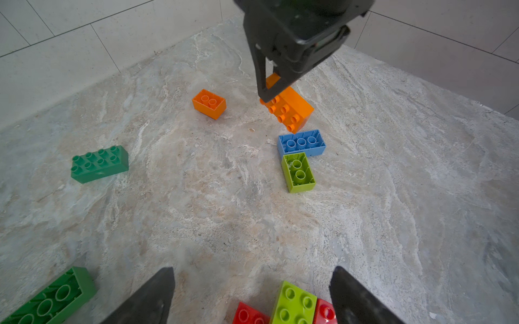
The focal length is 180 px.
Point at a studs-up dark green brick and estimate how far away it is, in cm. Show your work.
Position in the image: (94, 165)
Endpoints: (95, 152), (102, 177)
Apparent span = √((102 - 95)² + (177 - 152)²) = 26 px
Real span ≈ 3.6 cm
Depth = focal length · real span / apparent span = 180 · 3.6 / 26 = 24.9 cm
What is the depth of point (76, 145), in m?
0.28
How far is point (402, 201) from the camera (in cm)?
24.1
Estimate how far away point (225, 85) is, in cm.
35.4
